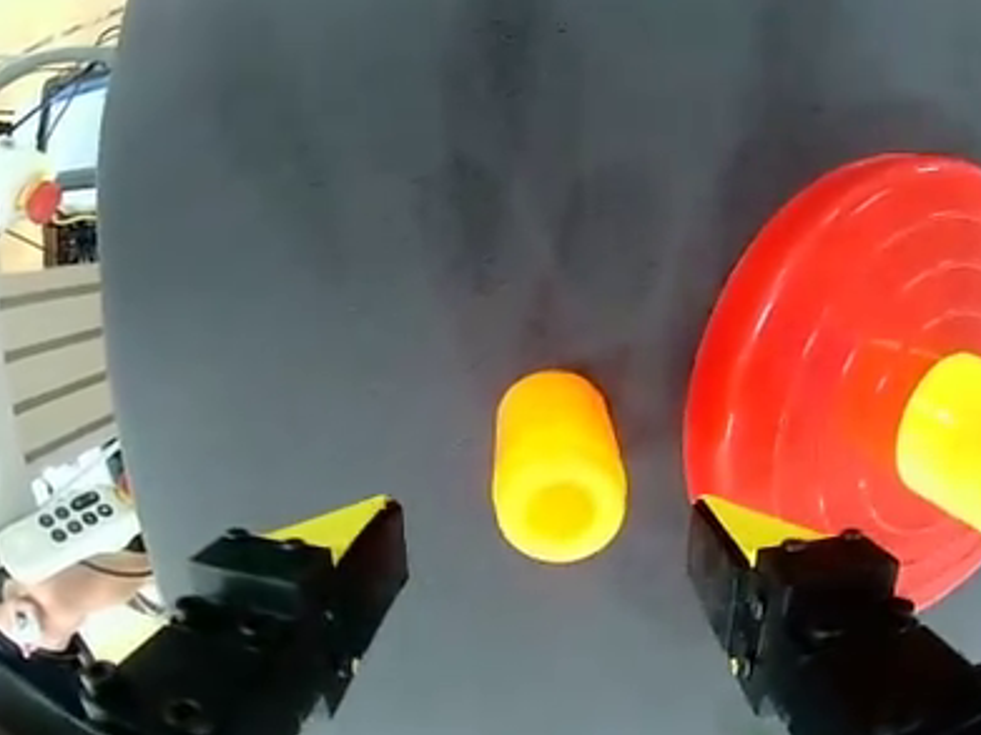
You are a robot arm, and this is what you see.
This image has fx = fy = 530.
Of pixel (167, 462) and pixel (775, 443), pixel (775, 443) is higher.
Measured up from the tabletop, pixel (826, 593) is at 9.2 centimetres.
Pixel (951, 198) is 2.0 centimetres above the tabletop.
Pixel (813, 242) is 2.0 centimetres above the tabletop.
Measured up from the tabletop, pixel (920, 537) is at 2.2 centimetres.
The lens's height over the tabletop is 14.5 centimetres.
